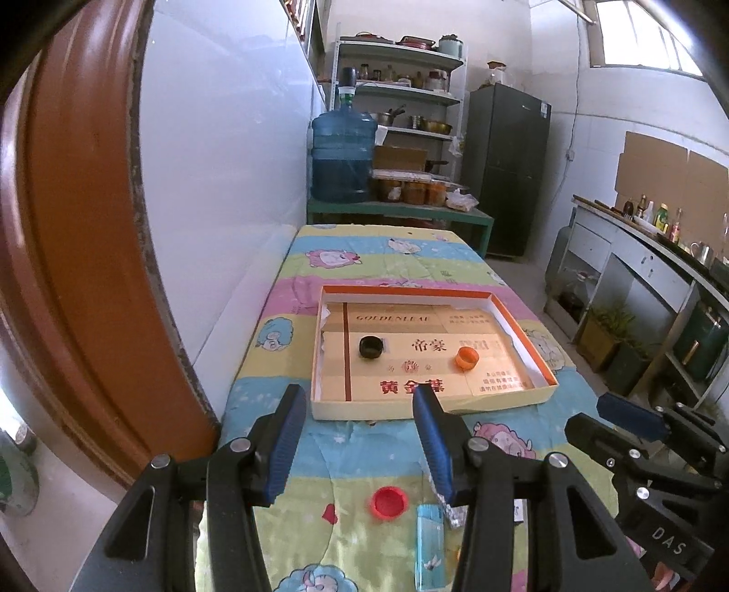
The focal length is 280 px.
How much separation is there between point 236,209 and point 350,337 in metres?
0.225

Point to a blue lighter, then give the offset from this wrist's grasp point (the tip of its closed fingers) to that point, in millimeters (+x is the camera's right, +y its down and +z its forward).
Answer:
(429, 545), offset (55, 147, 33)

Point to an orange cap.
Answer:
[467,357]

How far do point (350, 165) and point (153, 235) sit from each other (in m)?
1.028

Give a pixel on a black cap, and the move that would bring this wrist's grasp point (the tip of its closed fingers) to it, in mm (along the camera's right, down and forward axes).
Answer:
[373,346], offset (16, 1, 218)

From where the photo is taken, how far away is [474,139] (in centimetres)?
173.4

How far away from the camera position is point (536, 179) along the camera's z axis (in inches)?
69.23

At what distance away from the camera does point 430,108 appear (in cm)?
183.1

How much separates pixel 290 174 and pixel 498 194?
185.4 cm

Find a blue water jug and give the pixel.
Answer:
(342, 155)

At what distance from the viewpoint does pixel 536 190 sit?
181.8 centimetres

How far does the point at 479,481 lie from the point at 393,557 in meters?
0.178

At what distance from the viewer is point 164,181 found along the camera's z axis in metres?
0.150

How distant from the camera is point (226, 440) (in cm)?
24.0

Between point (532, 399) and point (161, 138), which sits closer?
point (161, 138)

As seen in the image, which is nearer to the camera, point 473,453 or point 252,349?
point 473,453

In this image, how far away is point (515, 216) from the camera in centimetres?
197.3

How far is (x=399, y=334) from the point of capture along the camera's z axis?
1.263ft

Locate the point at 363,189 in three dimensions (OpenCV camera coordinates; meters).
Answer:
(0.012, -0.528, 1.060)

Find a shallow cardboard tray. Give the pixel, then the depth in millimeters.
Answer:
(409,292), 451 millimeters

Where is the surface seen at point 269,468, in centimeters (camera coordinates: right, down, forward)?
(-2.6, 4.3, 6.8)

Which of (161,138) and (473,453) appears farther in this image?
(161,138)

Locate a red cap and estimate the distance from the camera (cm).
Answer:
(387, 502), 20.1 cm
